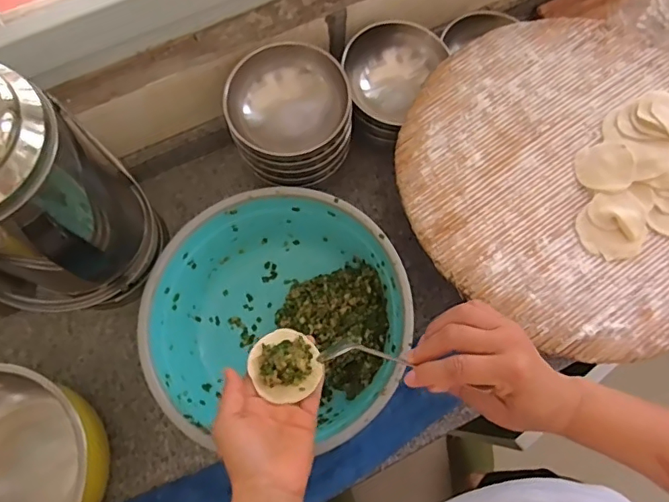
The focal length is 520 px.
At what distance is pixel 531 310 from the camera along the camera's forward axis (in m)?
0.551

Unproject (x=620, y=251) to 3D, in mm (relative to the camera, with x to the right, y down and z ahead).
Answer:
(320, 1, 565)

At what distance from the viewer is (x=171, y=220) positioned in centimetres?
72.8

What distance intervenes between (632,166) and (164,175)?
59.7cm

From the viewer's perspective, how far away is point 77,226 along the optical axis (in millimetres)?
543

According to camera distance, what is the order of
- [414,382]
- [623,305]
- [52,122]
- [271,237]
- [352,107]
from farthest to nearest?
[271,237]
[352,107]
[623,305]
[52,122]
[414,382]

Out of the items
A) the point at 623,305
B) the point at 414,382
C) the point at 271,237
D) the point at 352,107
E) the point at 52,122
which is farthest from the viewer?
the point at 271,237

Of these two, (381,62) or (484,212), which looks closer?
(484,212)

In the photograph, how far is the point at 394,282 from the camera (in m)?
0.600

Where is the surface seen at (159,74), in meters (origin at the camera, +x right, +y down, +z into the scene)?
(-0.202, -0.204, 0.612)

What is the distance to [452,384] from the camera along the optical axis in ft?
1.264

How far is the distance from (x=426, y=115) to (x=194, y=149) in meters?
0.322

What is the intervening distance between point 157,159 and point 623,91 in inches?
24.04

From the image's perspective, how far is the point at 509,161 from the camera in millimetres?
609

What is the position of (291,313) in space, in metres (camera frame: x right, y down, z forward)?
(-0.052, 0.076, 0.633)

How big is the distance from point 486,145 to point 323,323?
11.37 inches

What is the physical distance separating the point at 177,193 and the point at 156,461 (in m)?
0.346

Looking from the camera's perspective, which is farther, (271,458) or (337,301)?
(337,301)

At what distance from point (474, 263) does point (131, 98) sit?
0.433 metres

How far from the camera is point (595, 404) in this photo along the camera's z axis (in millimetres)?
400

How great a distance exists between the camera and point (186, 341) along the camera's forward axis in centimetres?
64.1

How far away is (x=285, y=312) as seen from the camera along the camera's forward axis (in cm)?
64.3
